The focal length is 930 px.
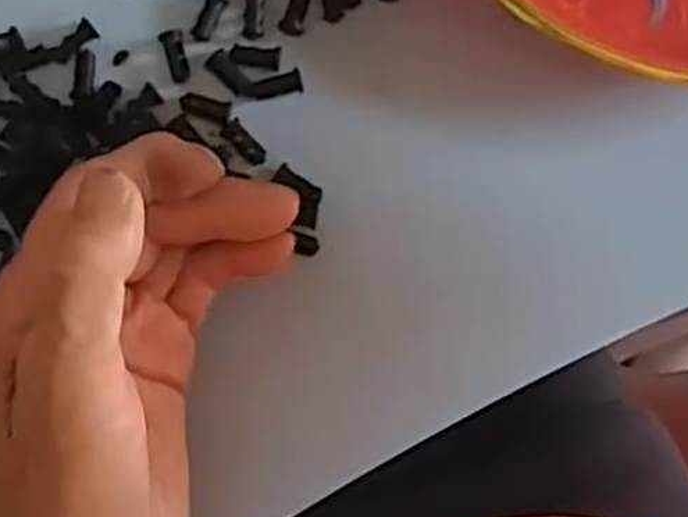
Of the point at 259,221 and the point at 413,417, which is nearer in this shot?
the point at 259,221

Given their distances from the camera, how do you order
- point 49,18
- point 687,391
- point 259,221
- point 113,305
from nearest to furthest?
1. point 113,305
2. point 259,221
3. point 49,18
4. point 687,391

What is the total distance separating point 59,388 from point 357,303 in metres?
0.123

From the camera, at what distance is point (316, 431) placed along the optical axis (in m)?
0.304

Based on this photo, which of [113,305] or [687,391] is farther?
[687,391]

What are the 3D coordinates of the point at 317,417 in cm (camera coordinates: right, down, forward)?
(-0.9, 5.1, 30.5)

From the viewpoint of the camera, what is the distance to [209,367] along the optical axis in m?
0.296

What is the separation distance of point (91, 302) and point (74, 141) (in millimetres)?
93

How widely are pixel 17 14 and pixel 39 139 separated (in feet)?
0.137

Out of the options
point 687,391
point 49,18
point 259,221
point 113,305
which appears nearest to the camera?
point 113,305

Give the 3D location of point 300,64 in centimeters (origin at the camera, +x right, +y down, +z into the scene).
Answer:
(-1.4, -6.3, 29.9)

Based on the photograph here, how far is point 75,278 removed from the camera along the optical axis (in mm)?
211

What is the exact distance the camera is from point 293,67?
11.76 inches

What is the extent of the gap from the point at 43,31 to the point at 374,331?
5.72 inches

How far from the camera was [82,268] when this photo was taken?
21.2 centimetres

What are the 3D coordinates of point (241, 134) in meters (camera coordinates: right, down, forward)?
(-0.033, -0.040, 0.296)

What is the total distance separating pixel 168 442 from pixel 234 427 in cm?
4.2

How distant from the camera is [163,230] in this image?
25.1 centimetres

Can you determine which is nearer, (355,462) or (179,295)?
(179,295)

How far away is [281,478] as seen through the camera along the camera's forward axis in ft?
0.983

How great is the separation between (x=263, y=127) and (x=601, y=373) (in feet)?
0.938

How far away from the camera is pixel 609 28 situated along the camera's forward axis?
31.5cm

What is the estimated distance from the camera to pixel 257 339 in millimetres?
301
